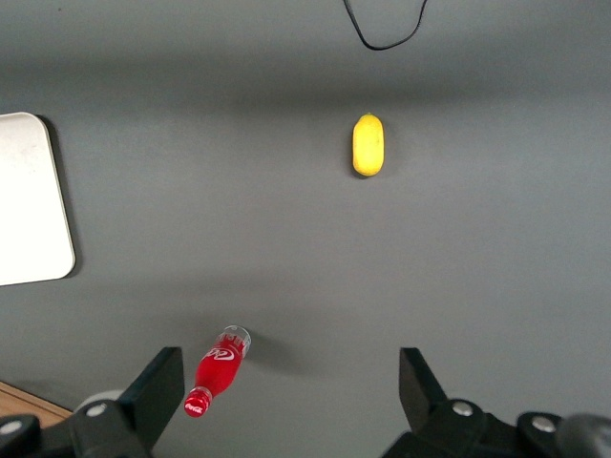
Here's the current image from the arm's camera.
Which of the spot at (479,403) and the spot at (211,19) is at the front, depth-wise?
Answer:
the spot at (211,19)
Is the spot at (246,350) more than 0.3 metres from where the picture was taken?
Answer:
yes
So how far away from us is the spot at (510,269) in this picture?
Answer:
0.583 metres
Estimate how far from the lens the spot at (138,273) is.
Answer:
0.601 metres
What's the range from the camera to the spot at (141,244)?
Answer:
0.594 metres
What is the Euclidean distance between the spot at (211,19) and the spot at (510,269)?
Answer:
0.574 metres
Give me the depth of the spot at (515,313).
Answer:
0.594 metres
